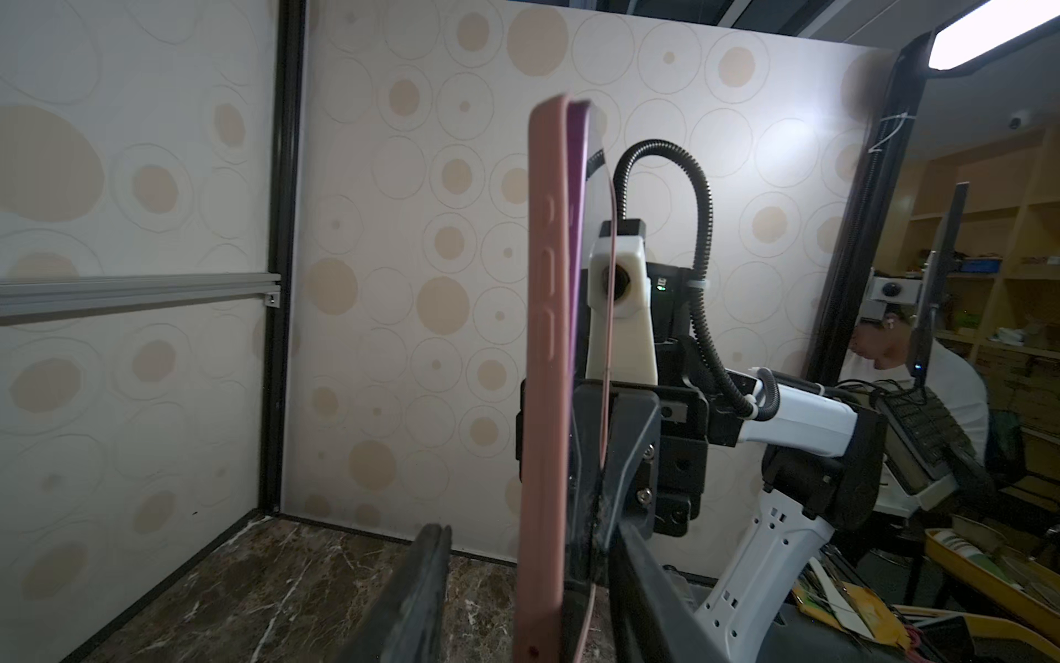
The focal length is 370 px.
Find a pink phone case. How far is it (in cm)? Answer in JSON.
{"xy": [546, 410], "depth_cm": 8.4}
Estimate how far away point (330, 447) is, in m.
0.776
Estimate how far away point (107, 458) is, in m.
0.492
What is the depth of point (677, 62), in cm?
62.5
